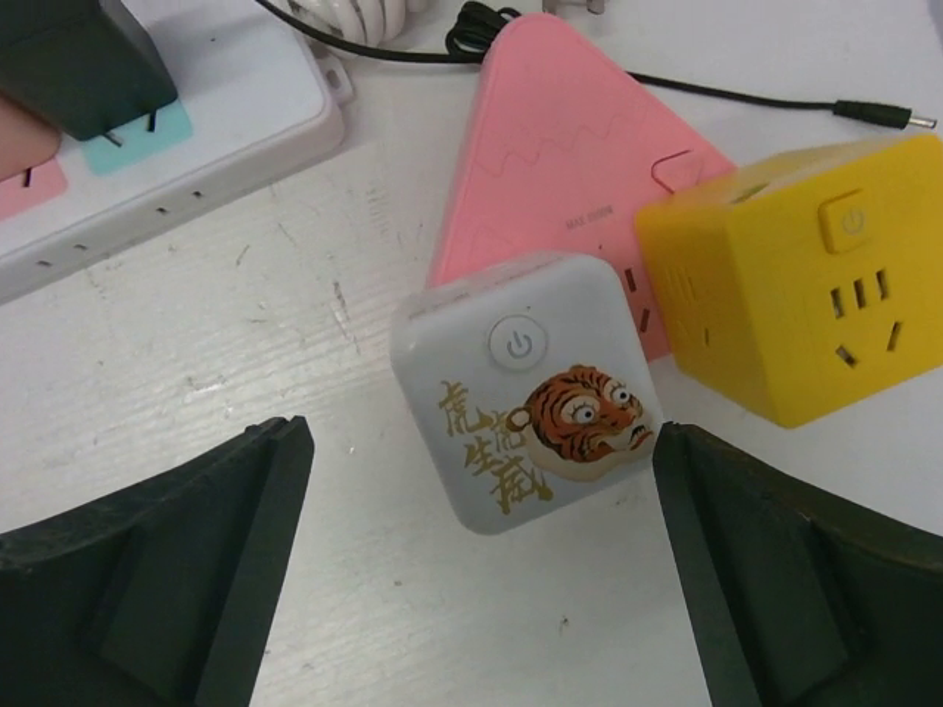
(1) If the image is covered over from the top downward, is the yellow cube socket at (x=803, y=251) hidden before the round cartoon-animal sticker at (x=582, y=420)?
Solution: Yes
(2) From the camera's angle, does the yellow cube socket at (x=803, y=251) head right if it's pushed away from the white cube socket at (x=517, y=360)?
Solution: Yes
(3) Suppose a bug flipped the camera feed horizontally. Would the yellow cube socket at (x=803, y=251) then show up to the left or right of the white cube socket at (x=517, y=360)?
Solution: Left
